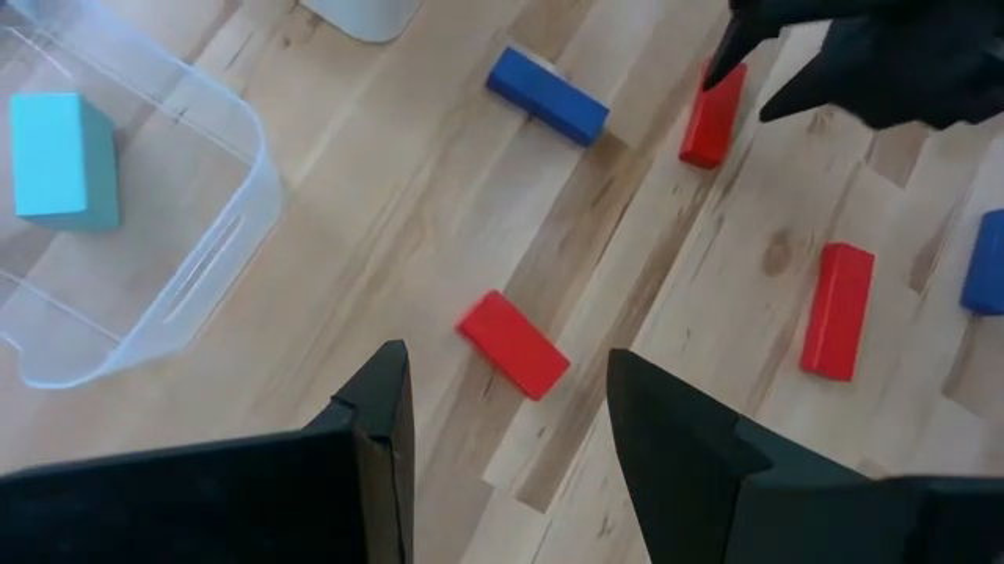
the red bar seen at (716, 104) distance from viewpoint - 33.4 cm
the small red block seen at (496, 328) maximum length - 6.1 cm
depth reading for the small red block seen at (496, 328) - 28.2 cm
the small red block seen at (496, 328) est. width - 2.9 cm
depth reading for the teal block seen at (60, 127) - 24.3 cm
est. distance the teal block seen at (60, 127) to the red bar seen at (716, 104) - 36.8 cm
